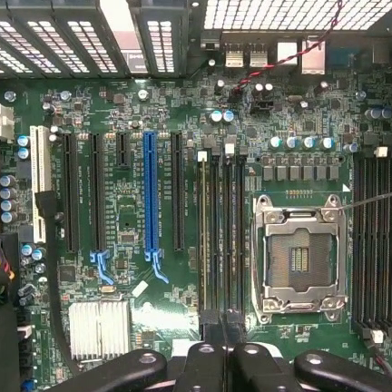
In reality, the finned silver heatsink at <101, 329> is 4.6 cm wide.
Seen from the camera, the green motherboard at <128, 199> lies at a depth of 27.9 cm.
The distance between the camera and the finned silver heatsink at <101, 329> comes out to 27.4 cm.
The estimated depth of the seated stick at <203, 235> from the camera is 28.1 cm.
